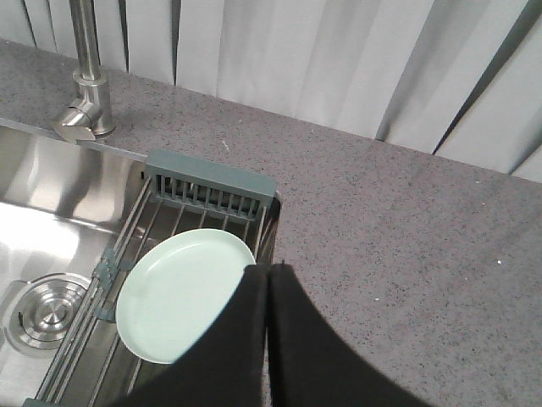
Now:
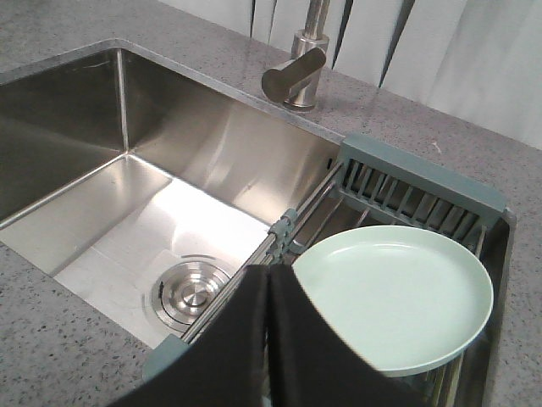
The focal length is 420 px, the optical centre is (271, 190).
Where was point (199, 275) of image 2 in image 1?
[52, 294]
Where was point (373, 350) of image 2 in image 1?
[188, 340]
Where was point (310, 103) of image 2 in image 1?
[110, 128]
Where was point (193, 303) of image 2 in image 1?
[55, 321]
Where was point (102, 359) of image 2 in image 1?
out of view
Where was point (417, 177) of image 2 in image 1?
[210, 182]
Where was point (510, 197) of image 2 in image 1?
[280, 180]
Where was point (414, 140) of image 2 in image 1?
[207, 142]
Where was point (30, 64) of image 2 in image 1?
out of view
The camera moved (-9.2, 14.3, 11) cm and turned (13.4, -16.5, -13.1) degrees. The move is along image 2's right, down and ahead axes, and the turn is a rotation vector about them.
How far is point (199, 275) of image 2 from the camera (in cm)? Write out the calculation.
Same point in image 1: (52, 294)
Lens distortion: small
With the camera's turn undone = (52, 294) rotated by (-13.4, 16.5, 13.1) degrees = (151, 349)
Shift in y = 349 - 275 = 74 px
Pixels from centre = 349 - 190 = 159 px
Depth = (focal length * move down - pixels from centre * move ahead) / shift = (420 * 14.3 - 159 * 11) / 74 = (6006 - 1749) / 74 = 4257 / 74 = 57.5 cm
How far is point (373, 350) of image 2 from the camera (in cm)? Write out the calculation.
Same point in image 1: (188, 340)
Lens distortion: small
With the camera's turn undone = (188, 340) rotated by (-13.4, 16.5, 13.1) degrees = (261, 445)
Shift in x = 261 - 373 = -112 px
Pixels from centre = 261 - 271 = -10 px
Depth = (focal length * move right - pixels from centre * move ahead) / shift = (420 * (-9.2) - (-10) * 11) / (-112) = (-3864 - (-110)) / (-112) = -3754 / (-112) = 33.5 cm
